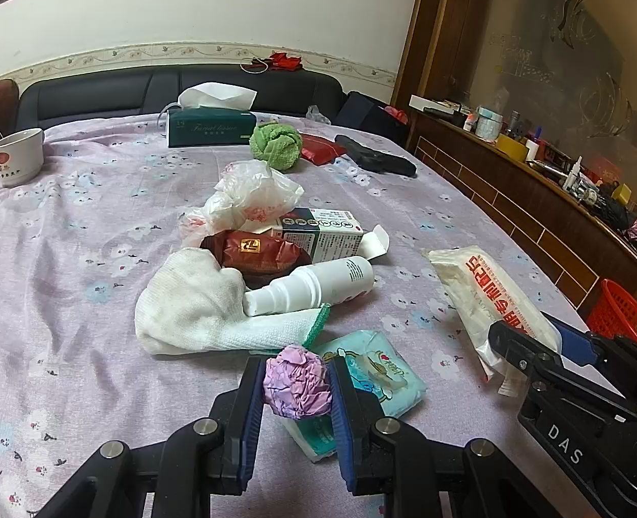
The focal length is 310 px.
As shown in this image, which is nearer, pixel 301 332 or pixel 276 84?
pixel 301 332

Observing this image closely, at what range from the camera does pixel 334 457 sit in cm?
13.0

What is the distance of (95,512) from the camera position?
35 mm

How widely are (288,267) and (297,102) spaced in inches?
56.76

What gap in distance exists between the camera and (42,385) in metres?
0.110

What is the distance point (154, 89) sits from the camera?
117.4cm

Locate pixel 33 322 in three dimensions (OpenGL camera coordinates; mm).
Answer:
(-183, -36, -136)

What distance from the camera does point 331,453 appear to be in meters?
0.121

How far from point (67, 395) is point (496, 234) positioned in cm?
51.3

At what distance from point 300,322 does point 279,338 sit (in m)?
0.015

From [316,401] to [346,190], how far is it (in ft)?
1.126

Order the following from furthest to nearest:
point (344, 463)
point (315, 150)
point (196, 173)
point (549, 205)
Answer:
point (549, 205), point (315, 150), point (196, 173), point (344, 463)

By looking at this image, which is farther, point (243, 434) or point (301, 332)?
point (301, 332)

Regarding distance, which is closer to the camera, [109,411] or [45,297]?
[109,411]

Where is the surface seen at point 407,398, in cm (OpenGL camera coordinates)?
(4.8, -7.2, -14.8)

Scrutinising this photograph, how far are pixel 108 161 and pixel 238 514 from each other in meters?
0.449

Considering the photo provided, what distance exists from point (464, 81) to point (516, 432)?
1.563m

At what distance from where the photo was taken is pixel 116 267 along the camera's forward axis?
0.200 metres

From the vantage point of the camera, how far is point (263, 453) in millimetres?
125

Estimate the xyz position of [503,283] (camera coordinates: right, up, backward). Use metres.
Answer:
(0.109, -0.012, -0.162)

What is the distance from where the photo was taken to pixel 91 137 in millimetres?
409

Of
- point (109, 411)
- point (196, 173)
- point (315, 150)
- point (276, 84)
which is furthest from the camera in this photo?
point (276, 84)

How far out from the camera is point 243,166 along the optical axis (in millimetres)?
213
